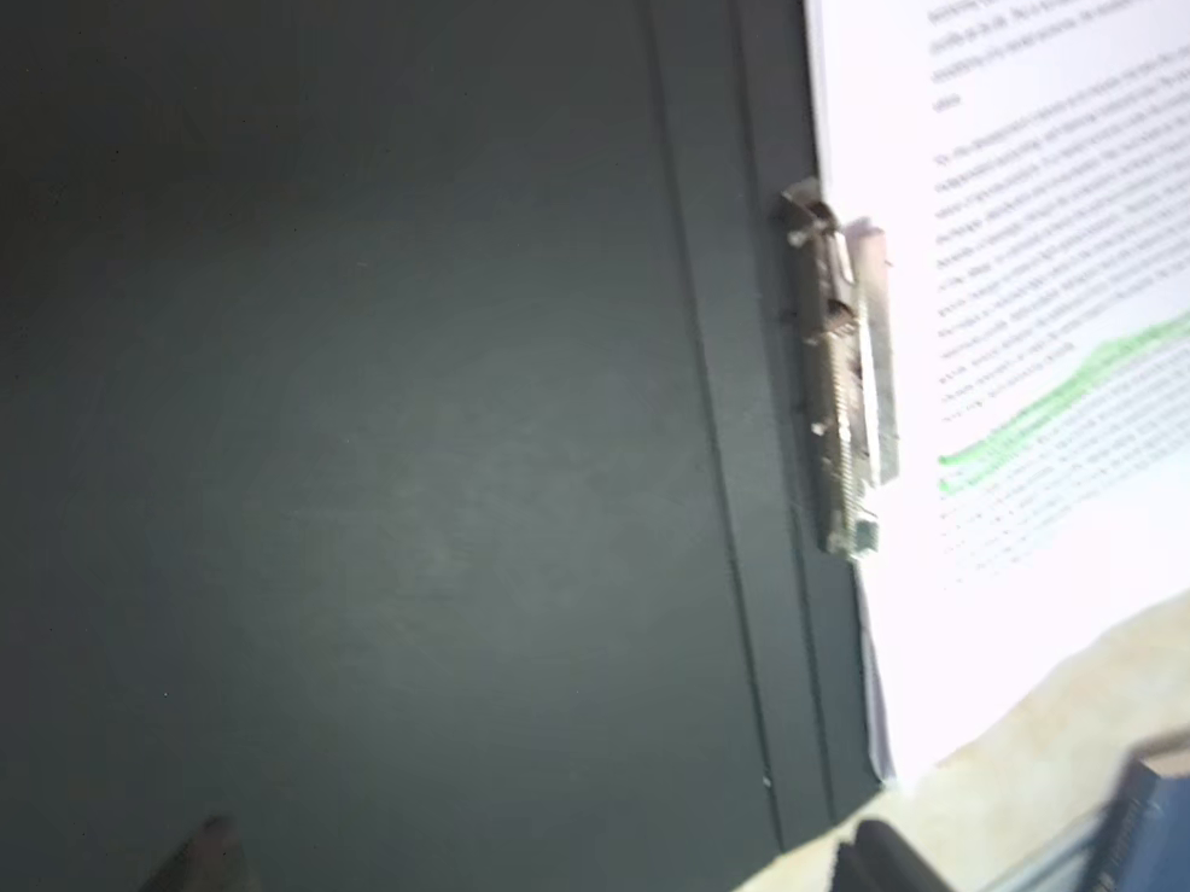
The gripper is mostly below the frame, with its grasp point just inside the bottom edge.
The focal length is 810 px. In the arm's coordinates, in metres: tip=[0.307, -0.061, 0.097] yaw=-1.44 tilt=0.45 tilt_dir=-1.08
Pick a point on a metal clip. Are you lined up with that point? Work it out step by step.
Metal clip: at (839, 256)
Going straight down, the gripper lands at: (356, 535)
Error right in the image: about 0.122 m
Error up in the image: about 0.048 m
Image right, in the arm's axes = (cos(yaw), sin(yaw)) = (cos(-1.44), sin(-1.44)) = (0.130, -0.991)
Image up, in the arm's axes = (-sin(yaw), cos(yaw)) = (0.991, 0.130)
Move = error right * image right + error up * image up = 0.122 * (0.130, -0.991) + 0.048 * (0.991, 0.130) = (0.063, -0.115) m
Target = tip + move = (0.307, -0.061) + (0.063, -0.115) = (0.370, -0.176) m
Length of the move = sqrt(0.063^2 + (-0.115)^2) = 0.131 m
Lined up (within 0.02 m)? 0.131 >= 0.02, so no
